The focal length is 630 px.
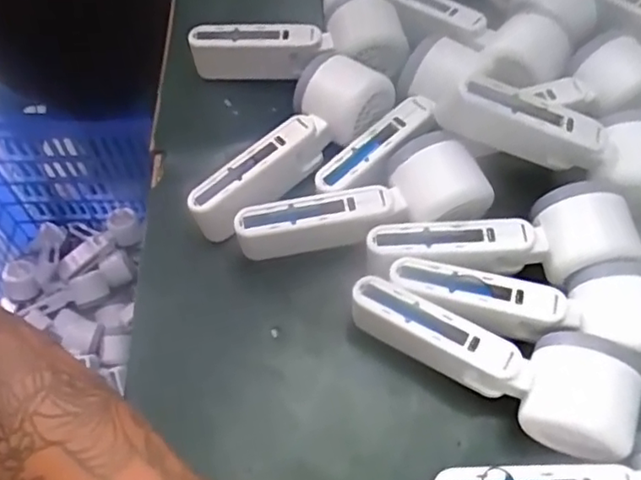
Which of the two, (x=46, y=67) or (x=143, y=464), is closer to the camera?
(x=143, y=464)

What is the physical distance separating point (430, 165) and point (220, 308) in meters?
0.17

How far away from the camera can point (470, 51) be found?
46.6cm

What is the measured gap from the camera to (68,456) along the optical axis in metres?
0.30

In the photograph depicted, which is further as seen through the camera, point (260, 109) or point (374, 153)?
point (260, 109)

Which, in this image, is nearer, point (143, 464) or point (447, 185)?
point (143, 464)

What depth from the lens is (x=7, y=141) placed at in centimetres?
86.4

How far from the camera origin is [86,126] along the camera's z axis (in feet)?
2.76

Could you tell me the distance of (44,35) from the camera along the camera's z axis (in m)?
0.94

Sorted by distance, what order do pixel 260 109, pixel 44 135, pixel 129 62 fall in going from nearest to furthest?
pixel 260 109 < pixel 44 135 < pixel 129 62

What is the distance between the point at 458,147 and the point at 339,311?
0.13 metres

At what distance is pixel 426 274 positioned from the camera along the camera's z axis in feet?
1.25

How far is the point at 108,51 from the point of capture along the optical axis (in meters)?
0.95

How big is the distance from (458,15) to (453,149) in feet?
0.44

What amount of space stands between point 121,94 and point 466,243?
0.84 meters

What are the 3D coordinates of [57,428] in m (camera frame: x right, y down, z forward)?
(-0.128, 0.092, 0.301)

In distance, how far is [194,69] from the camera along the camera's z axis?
49.0 centimetres

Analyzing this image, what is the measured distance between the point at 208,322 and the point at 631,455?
262 mm

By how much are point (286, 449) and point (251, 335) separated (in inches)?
2.94

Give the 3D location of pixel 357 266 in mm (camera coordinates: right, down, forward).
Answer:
(25, 18, 420)

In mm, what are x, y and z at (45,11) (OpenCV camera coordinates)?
(-391, -325, 872)

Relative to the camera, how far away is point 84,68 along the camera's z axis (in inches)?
39.83

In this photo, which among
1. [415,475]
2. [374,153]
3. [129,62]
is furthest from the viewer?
[129,62]
